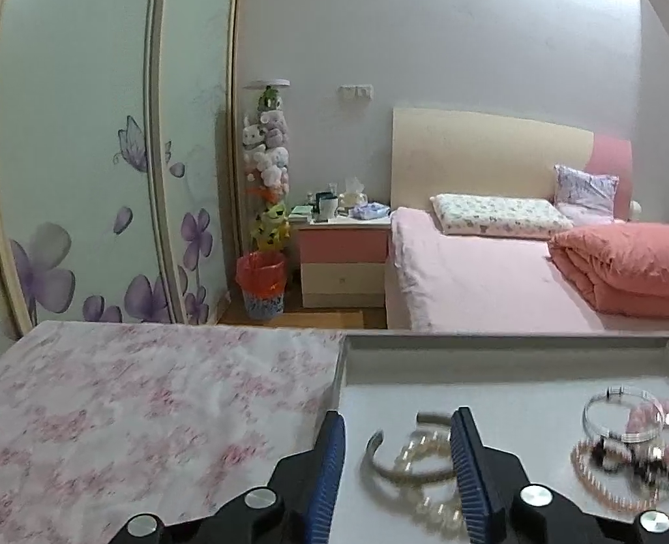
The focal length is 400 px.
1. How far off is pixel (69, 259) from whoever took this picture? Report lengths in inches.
37.1 inches.
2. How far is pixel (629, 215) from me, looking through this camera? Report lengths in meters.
1.971 meters.
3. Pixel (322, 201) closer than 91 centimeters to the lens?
No.
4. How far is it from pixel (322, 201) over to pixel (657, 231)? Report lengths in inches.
61.3 inches.
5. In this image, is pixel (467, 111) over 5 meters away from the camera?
No.
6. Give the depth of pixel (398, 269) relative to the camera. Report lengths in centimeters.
154.0 centimeters.
